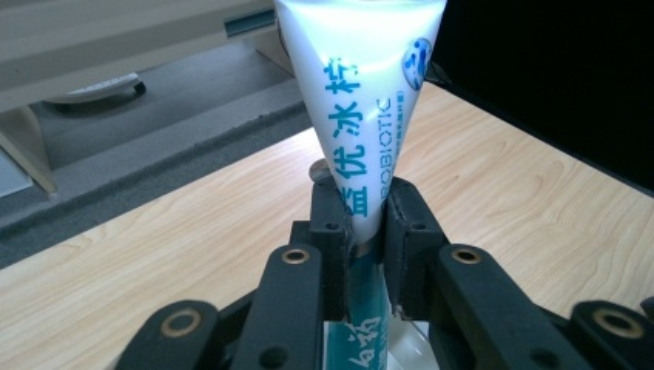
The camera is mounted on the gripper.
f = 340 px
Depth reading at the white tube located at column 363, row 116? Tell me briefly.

76 millimeters, roughly.

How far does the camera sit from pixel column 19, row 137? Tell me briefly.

Pixel column 19, row 137 sits about 1174 millimeters away.

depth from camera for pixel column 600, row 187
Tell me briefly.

About 369 millimeters from the camera.

